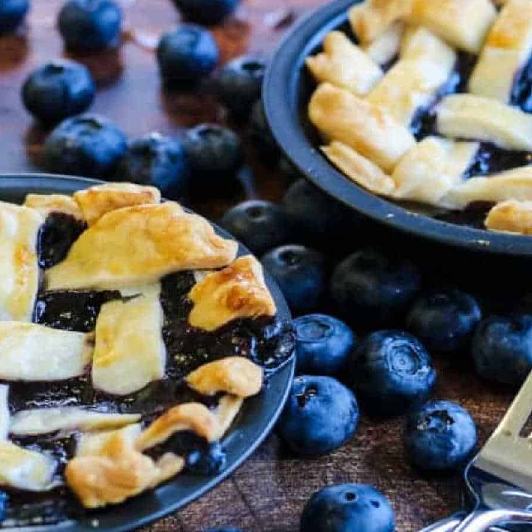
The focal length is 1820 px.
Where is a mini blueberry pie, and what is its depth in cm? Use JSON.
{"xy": [2, 354], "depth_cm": 33.7}
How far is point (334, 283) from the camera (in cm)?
39.2
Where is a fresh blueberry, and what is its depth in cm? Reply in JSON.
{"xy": [374, 289], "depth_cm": 38.6}
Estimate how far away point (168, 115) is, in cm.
47.6
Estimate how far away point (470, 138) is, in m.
0.413
